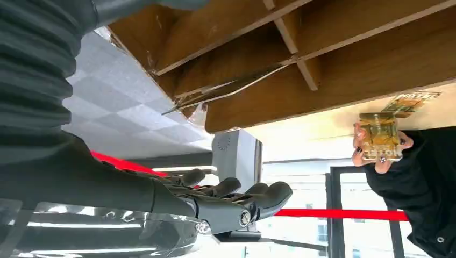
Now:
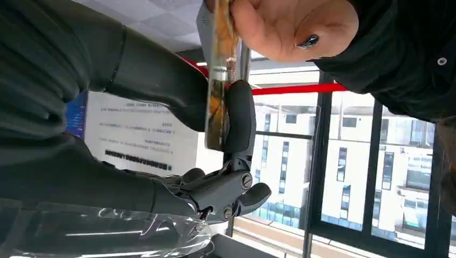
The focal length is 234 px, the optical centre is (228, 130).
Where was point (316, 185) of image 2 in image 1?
out of view
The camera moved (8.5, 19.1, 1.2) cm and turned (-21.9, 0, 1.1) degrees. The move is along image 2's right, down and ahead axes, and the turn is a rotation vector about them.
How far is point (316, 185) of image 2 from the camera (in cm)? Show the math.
Same point in image 1: out of view, so can't triangulate
Depth ~ 320.7 cm
